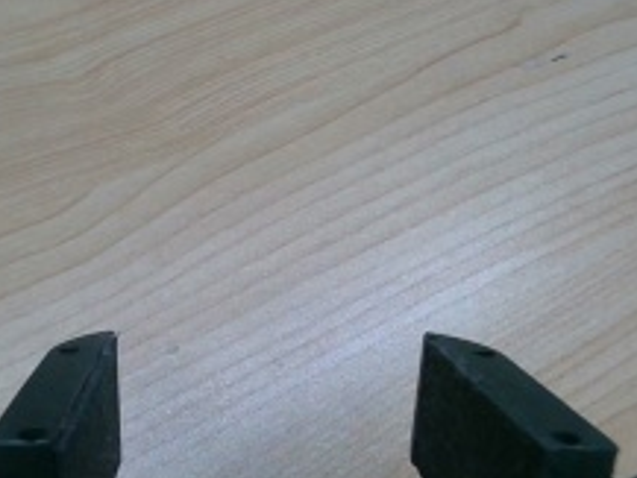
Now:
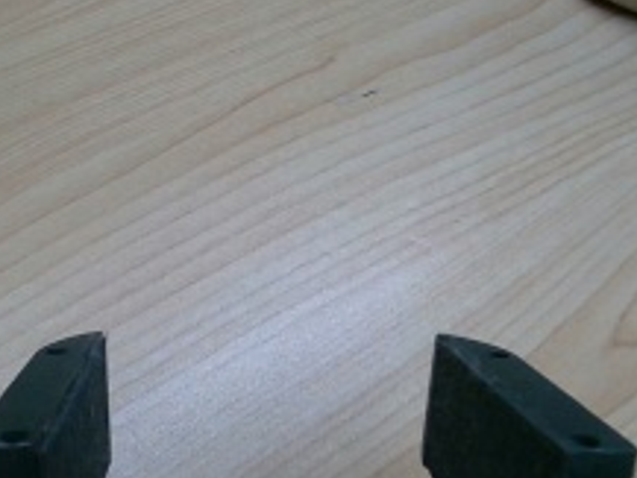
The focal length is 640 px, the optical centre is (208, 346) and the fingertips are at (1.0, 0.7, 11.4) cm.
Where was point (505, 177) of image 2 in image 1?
out of view
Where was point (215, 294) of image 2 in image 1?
[413, 249]
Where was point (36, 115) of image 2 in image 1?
[223, 71]
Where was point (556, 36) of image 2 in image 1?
out of view
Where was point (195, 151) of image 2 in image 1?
[383, 109]
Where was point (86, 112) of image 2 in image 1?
[272, 69]
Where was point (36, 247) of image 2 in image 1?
[234, 196]
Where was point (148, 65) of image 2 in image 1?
[330, 25]
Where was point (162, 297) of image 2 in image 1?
[362, 249]
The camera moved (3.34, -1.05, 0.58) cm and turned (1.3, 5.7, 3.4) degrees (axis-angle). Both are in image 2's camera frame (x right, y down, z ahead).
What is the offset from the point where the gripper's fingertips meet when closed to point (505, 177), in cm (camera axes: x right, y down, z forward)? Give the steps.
Same point in image 1: out of view, so can't triangulate
Depth by eye ≈ 19.1 cm
Right of the camera = (x − centre x) × depth / focal length = (505 − 208) × 19.1 / 640 = 8.9 cm
Down from the camera = (y − centre y) × depth / focal length = (177 − 346) × 19.1 / 640 = -5.0 cm
Offset = (right, down, depth) − fingertips = (8.9, -5.0, 19.1) − (1.0, 0.7, 11.4) = (7.9, -5.7, 7.7) cm
Between the fingers? no
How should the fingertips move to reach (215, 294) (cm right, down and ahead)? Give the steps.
Same point in image 1: (413, 249)
Lens distortion: small
Without the rotation = (413, 249) rotated by (-1.3, -5.7, -3.4) degrees = (339, 256)
Shift in x = 339 − 215 = 124 px
Pixels from centre = 339 − 208 = 131 px
Depth = (focal length × move right − pixels from centre × move ahead) / shift = (640 × 3.34 − 131 × 0.58) / 124 = (2137.6 − 75.98) / 124 = 2061.62 / 124 = 16.6 cm
Right of the camera = (x − centre x) × depth / focal length = (215 − 208) × 16.6 / 640 = 0.2 cm
Down from the camera = (y − centre y) × depth / focal length = (294 − 346) × 16.6 / 640 = -1.3 cm
Offset = (right, down, depth) − fingertips = (0.2, -1.3, 16.6) − (1.0, 0.7, 11.4) = (-0.8, -2.0, 5.2) cm
Between the fingers? no
